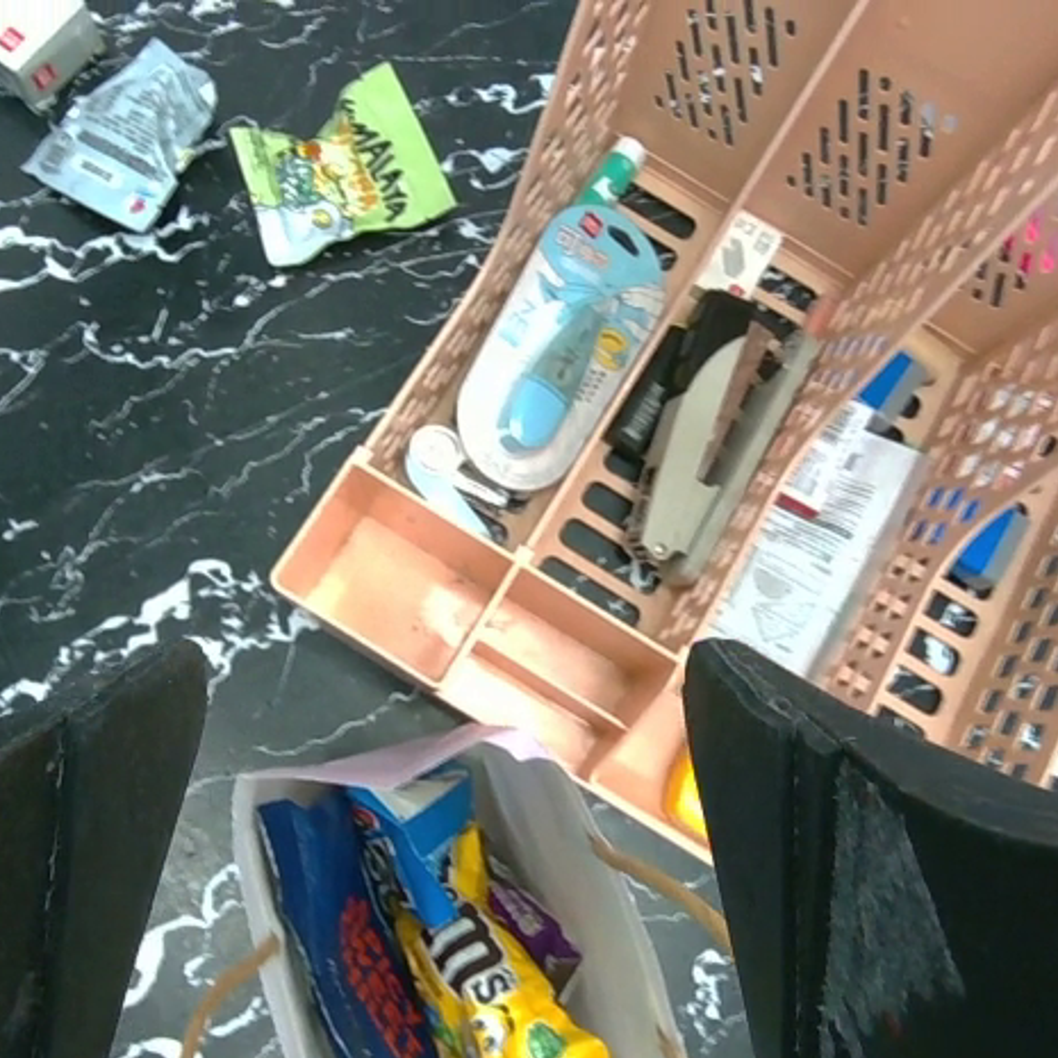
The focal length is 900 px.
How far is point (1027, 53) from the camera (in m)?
0.34
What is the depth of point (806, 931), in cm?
10.0
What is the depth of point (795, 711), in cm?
10.8
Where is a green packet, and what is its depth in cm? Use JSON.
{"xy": [369, 176], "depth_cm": 48.0}
